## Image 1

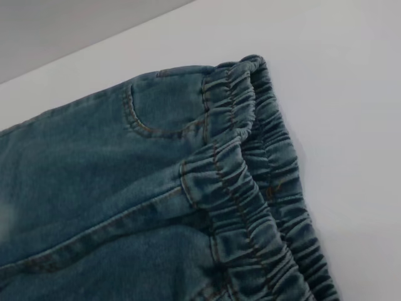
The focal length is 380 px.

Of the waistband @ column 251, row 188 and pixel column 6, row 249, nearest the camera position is the waistband @ column 251, row 188.
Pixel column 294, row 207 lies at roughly twenty-four centimetres from the camera.
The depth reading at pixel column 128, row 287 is twenty-five centimetres.
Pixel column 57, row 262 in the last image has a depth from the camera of twenty-nine centimetres.
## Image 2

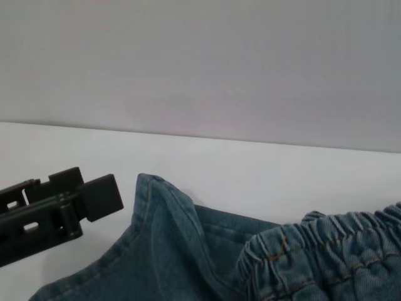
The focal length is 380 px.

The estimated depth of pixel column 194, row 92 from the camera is thirty-six centimetres.
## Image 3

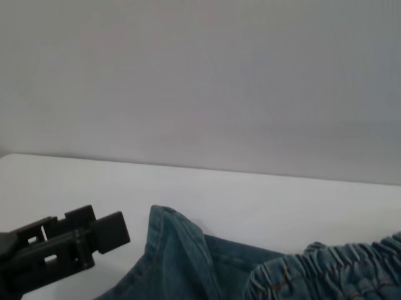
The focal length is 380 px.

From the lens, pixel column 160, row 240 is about thirty-four centimetres away.
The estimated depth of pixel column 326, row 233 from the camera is thirty-two centimetres.
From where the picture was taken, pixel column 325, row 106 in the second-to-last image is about thirty-one centimetres away.
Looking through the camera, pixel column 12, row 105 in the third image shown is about fifty-three centimetres away.
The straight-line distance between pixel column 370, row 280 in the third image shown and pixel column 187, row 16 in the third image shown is twenty-two centimetres.
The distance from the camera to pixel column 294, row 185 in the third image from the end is twenty-four centimetres.
